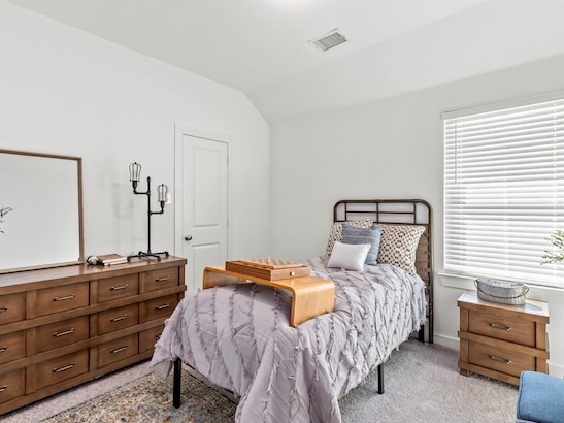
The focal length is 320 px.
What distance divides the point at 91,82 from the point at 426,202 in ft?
11.2

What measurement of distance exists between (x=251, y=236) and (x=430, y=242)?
88.2 inches

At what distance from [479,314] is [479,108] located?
181 cm

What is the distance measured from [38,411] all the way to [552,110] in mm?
4412

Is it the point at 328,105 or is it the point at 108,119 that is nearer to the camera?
the point at 108,119

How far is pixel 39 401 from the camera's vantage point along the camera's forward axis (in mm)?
2117

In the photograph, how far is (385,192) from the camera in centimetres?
358

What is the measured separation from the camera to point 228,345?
173 cm

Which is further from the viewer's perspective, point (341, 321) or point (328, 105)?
point (328, 105)

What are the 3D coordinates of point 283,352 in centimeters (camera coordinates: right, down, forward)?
(0, 67, 152)

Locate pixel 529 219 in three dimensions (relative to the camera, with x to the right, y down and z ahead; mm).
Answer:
(2080, 65, 2774)

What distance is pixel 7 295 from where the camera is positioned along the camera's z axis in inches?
77.6

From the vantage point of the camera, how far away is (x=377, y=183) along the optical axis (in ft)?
12.0

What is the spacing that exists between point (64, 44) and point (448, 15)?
126 inches

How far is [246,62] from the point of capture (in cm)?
341

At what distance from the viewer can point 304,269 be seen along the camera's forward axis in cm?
204

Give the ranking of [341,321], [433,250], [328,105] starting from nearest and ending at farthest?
1. [341,321]
2. [433,250]
3. [328,105]

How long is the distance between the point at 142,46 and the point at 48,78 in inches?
35.5

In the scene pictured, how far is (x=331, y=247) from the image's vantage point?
11.5 feet

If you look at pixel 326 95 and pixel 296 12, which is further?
pixel 326 95

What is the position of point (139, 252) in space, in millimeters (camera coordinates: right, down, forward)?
(-1414, 403, 3096)

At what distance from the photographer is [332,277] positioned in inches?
104

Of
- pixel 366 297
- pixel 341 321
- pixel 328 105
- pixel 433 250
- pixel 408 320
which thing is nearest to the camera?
pixel 341 321
